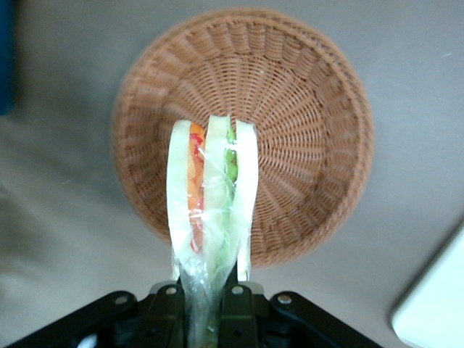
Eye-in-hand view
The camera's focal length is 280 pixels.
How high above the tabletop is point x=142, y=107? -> It's 3.3 cm up.
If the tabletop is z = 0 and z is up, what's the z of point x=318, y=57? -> Its height is 4.7 cm.
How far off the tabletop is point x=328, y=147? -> Its height is 1.5 cm.
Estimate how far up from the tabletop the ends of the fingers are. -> The drop is 22.5 cm.
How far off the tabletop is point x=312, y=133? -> Its height is 1.5 cm.
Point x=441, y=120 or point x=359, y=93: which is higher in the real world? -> Point x=359, y=93 is higher.
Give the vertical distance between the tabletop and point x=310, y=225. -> Its height is 4.3 cm.
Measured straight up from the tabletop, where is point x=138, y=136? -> Its height is 3.2 cm.
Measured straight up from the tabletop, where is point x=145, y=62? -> Its height is 5.4 cm.
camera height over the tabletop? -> It's 36.6 cm up.
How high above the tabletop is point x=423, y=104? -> Its height is 0.0 cm.
